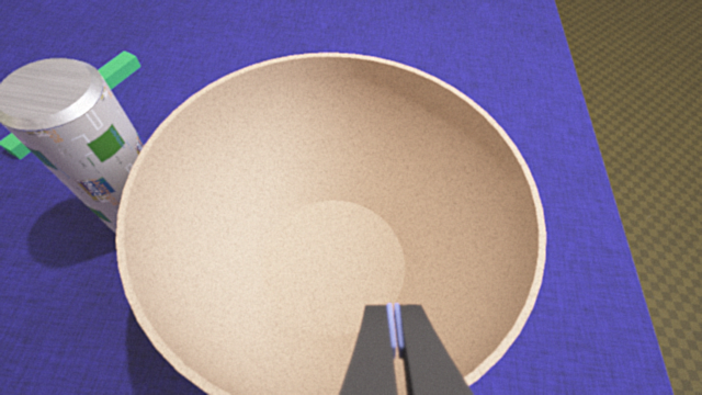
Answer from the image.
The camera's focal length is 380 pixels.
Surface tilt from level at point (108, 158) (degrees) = 90
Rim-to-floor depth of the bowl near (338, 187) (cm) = 10.3
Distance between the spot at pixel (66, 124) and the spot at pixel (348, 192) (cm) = 19.3
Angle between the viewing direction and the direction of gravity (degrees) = 32
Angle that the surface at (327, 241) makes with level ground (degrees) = 0
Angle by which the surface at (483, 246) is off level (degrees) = 64
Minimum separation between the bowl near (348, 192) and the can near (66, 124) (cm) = 2.5
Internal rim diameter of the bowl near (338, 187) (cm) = 21.5
